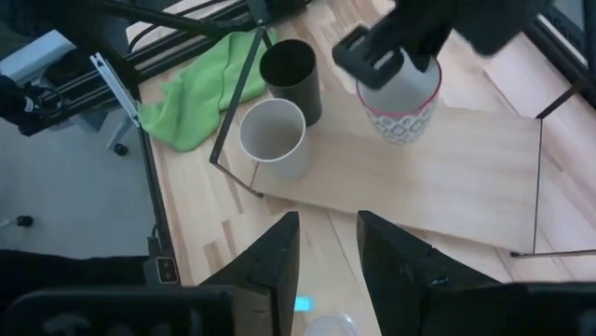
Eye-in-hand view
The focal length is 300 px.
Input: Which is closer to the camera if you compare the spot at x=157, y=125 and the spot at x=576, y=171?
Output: spot at x=576, y=171
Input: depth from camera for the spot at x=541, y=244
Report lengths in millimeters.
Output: 424
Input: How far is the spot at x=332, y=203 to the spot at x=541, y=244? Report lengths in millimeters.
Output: 300
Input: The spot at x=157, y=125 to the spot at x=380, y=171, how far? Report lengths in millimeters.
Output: 411
